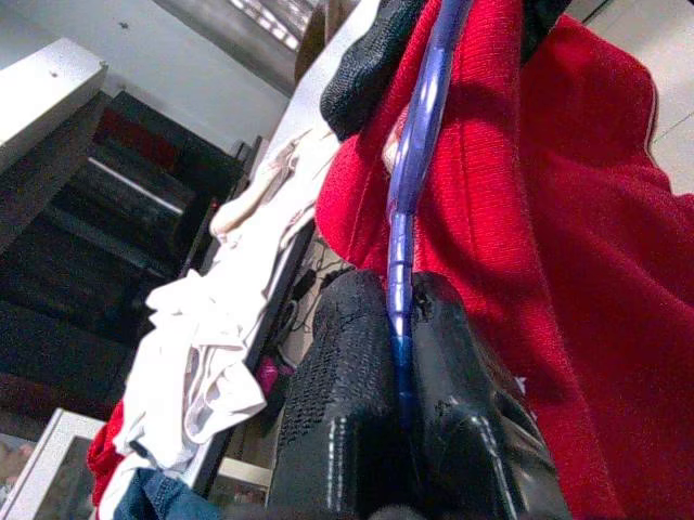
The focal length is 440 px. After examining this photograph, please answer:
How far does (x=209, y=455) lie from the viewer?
531mm

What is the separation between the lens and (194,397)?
1.838 feet

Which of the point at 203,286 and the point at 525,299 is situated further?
the point at 203,286

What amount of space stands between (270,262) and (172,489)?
0.31m

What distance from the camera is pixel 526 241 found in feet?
0.33

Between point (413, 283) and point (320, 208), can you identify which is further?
point (320, 208)

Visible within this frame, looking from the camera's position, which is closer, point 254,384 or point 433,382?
point 433,382

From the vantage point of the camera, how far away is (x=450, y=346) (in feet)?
0.22

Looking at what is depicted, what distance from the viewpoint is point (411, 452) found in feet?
0.21

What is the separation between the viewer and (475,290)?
0.10 meters

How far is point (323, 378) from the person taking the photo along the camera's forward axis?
6.3 centimetres

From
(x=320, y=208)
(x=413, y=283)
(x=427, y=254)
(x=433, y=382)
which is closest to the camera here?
(x=433, y=382)

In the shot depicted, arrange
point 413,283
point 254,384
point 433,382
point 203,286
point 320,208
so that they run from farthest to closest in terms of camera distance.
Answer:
point 203,286 > point 254,384 > point 320,208 > point 413,283 > point 433,382

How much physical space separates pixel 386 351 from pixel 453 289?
2.6cm

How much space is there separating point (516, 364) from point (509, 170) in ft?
0.14

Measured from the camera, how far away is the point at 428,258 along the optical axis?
0.11 metres

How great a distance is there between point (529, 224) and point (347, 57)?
0.232 feet

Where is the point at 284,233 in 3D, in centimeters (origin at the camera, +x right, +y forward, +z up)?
(-9.4, 63.3, 3.9)

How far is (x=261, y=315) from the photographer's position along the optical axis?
58.5 centimetres

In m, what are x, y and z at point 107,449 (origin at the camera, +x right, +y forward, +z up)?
(-0.410, 0.740, -0.320)

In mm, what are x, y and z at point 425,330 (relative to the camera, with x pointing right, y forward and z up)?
(12, 71, -11)

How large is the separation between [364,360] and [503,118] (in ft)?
0.23
